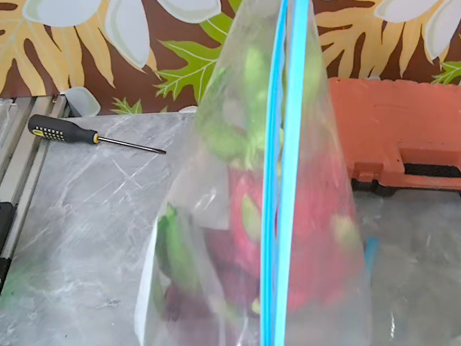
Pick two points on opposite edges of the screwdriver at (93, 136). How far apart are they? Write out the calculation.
Actual size ≈ 19.2 cm
Edges: (27, 123), (165, 151)
Size in the image = √((165 − 27)² + (151 − 123)²) = 141 px
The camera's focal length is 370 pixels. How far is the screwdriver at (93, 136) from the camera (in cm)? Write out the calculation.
Depth = focal length × actual size / size in the image = 370 × 19.2 / 141 = 50.4 cm
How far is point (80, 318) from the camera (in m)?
0.372
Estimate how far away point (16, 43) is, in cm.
52.1
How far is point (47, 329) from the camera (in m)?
0.363
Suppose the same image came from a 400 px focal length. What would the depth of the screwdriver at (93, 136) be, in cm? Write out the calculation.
Depth = focal length × actual size / size in the image = 400 × 19.2 / 141 = 54.5 cm
